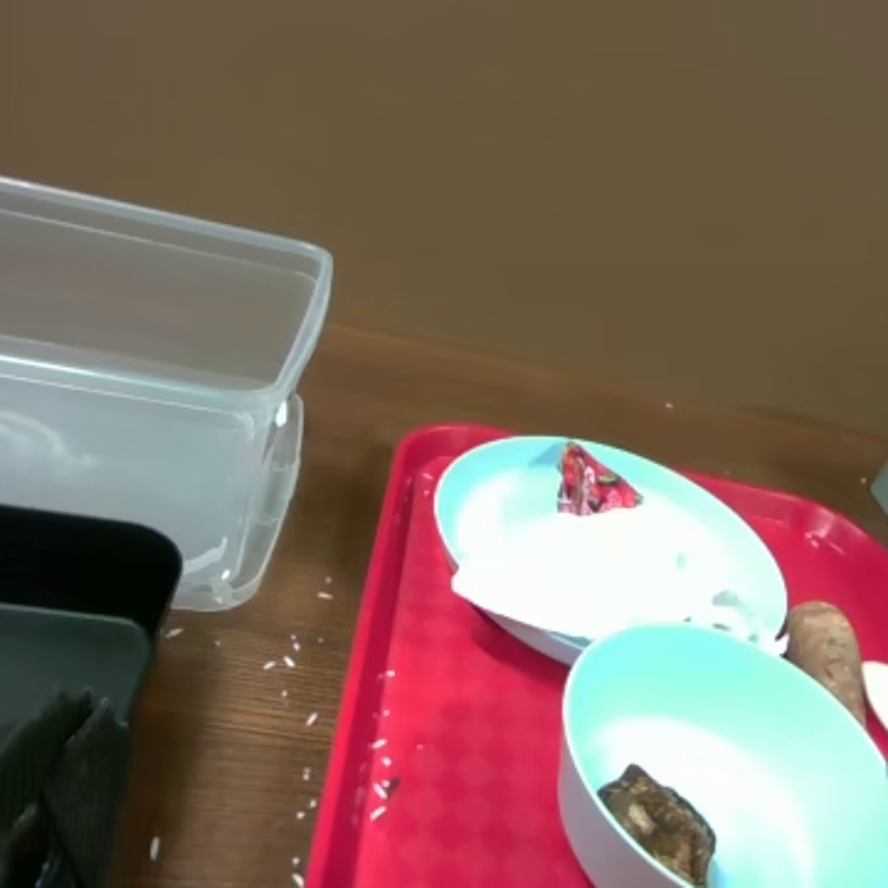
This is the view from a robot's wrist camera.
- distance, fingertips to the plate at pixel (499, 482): 34.6 centimeters
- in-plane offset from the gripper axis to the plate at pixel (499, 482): left: 0.6 centimeters; down: 13.9 centimeters
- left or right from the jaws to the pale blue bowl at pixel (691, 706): right
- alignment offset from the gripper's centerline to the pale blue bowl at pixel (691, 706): right: 7.2 centimeters; down: 15.8 centimeters
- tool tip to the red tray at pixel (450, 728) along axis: 15.7 centimeters
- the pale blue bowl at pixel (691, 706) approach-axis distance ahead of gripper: 16.6 centimeters
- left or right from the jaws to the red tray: left
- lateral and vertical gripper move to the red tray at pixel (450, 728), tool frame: left: 2.2 centimeters; down: 16.0 centimeters
